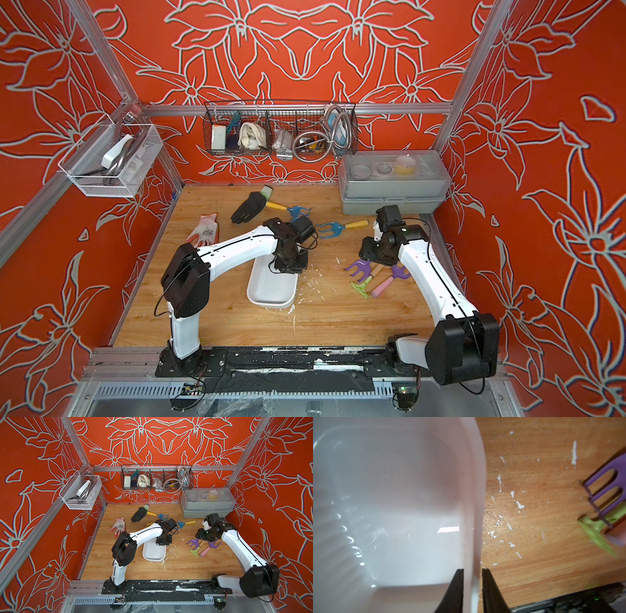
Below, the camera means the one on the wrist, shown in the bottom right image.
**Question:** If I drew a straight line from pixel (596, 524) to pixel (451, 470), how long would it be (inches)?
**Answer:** 10.0 in

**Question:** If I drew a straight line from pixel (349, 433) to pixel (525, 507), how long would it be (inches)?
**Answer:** 8.1 in

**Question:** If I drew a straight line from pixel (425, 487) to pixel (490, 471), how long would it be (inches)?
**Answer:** 3.1 in

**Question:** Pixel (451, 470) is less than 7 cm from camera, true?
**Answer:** No

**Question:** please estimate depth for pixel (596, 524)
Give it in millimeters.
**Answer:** 188 mm

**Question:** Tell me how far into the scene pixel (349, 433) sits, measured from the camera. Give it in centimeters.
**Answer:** 9.7 cm

